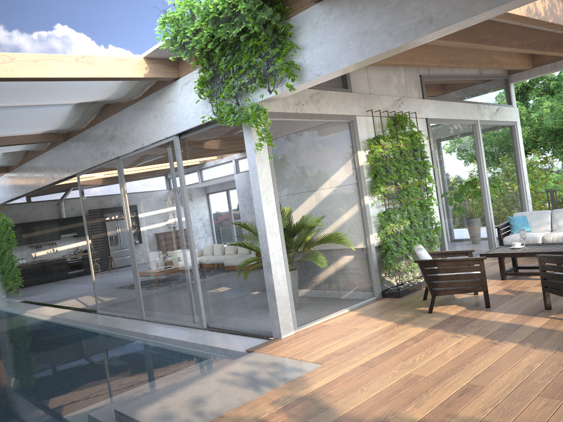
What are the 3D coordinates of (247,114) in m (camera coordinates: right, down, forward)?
(-0.38, -1.07, 5.36)

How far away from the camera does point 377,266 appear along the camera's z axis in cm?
702

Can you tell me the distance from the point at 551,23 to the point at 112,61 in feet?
18.5

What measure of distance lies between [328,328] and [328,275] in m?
0.80

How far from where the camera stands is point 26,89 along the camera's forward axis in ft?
19.9

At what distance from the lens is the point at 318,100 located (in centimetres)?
645

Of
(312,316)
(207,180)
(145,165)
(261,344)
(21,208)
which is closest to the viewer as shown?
(261,344)

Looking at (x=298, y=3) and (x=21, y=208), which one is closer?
(x=298, y=3)

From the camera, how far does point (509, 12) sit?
5.35 metres

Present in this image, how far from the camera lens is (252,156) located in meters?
5.64

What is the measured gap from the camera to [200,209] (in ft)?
21.9

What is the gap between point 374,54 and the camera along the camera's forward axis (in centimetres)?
430

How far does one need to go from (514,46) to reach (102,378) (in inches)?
297

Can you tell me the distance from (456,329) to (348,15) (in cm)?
328

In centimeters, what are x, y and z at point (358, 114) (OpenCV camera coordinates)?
(110, -139, 701)

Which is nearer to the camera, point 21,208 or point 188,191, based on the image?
point 188,191

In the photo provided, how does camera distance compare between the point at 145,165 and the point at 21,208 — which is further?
the point at 21,208

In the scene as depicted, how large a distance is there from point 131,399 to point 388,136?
4.80 metres

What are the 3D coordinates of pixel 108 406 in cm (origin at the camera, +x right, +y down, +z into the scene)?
(-160, 181, 451)

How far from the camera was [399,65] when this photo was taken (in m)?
7.10

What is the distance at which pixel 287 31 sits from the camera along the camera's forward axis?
16.0ft

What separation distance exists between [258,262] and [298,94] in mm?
2193

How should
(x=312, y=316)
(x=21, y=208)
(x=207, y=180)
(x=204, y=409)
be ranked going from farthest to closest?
(x=21, y=208) → (x=207, y=180) → (x=312, y=316) → (x=204, y=409)
